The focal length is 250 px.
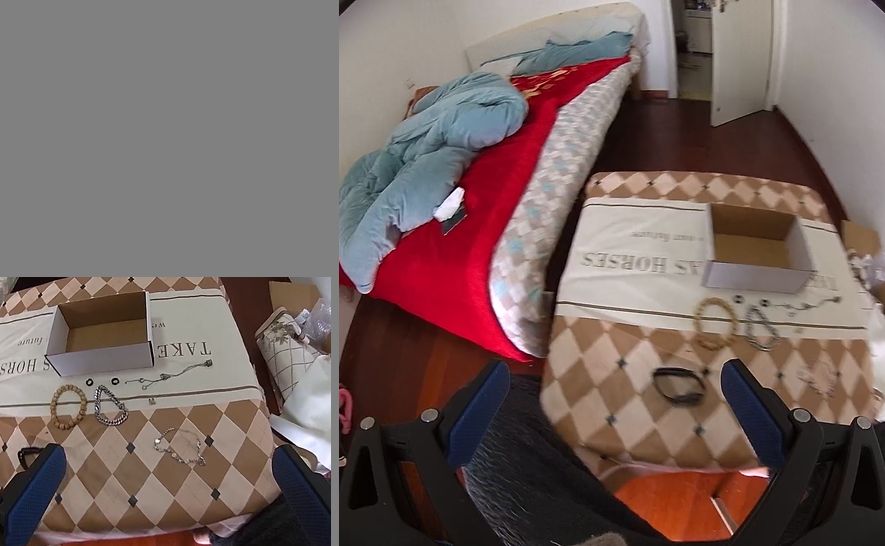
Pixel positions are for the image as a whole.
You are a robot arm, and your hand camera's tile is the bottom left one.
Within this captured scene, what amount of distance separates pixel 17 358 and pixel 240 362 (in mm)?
456

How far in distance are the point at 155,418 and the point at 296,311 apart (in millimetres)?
721

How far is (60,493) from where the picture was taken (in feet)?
1.171

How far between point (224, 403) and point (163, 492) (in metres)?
0.174

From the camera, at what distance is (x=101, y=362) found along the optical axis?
40.0cm

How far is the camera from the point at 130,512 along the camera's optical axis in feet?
1.137

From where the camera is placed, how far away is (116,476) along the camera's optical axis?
368 millimetres

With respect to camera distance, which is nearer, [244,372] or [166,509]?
[166,509]

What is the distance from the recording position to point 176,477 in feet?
1.193

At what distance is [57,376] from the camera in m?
0.434

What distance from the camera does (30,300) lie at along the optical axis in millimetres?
517

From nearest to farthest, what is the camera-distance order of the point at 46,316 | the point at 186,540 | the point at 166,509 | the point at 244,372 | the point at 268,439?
the point at 166,509, the point at 268,439, the point at 244,372, the point at 46,316, the point at 186,540

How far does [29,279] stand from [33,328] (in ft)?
3.638

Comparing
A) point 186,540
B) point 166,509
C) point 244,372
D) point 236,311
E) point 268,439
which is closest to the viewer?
point 166,509

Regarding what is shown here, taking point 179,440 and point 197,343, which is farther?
point 197,343

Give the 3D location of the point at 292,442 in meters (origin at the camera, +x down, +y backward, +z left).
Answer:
(0.104, -0.680, -0.384)

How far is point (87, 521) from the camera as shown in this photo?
0.341 metres

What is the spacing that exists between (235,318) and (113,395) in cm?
83.7

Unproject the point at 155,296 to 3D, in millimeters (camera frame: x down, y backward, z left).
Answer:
(-246, -493, 21)

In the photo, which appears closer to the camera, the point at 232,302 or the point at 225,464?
the point at 225,464

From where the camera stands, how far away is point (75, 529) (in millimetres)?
338

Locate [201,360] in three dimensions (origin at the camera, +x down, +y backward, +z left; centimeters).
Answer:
(-9.0, -43.2, -6.3)

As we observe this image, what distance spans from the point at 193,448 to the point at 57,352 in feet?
0.946
